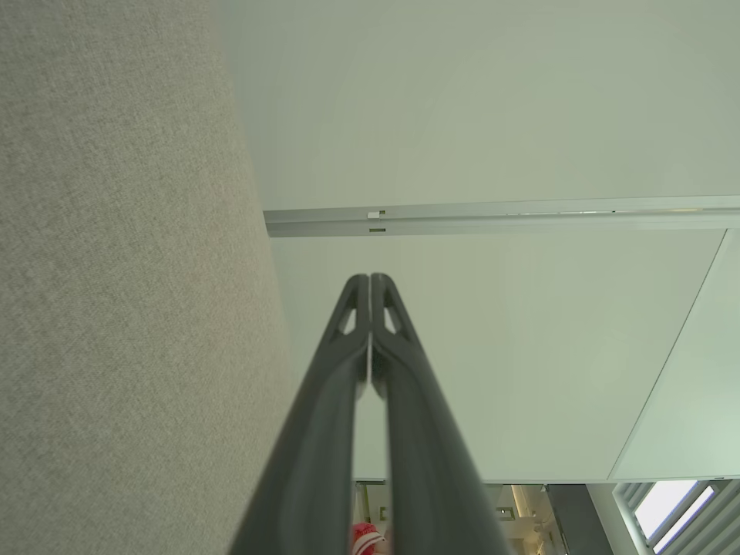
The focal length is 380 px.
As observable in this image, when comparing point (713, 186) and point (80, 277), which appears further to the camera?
point (713, 186)

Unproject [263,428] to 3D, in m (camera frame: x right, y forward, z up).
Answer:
(-0.106, 0.377, -0.151)

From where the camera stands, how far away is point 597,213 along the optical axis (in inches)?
27.64

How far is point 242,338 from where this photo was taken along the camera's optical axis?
1.076ft

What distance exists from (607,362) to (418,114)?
0.722m

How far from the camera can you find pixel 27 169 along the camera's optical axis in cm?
13.3

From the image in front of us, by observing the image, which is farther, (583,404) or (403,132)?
(583,404)

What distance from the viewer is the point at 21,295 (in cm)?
13.2

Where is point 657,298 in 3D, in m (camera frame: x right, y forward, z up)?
(0.604, 0.800, -0.045)

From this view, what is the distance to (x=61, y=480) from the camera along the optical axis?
0.490 ft

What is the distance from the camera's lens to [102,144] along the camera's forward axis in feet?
0.558

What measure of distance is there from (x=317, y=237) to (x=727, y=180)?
2.490 ft

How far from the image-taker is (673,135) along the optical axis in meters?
0.626

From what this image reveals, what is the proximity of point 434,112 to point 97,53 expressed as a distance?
0.524 metres

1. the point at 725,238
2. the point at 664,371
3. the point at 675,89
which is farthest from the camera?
the point at 664,371

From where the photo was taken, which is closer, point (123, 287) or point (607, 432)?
point (123, 287)

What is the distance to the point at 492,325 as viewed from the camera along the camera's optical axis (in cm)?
85.3

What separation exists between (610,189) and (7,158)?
786 mm

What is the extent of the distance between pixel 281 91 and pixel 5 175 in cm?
55.4

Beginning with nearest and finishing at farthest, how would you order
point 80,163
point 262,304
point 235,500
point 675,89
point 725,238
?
point 80,163
point 235,500
point 262,304
point 675,89
point 725,238

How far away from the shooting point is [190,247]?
24.8 cm

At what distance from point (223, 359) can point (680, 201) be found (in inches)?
32.11

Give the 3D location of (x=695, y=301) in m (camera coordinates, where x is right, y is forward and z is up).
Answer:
(0.695, 0.807, -0.052)
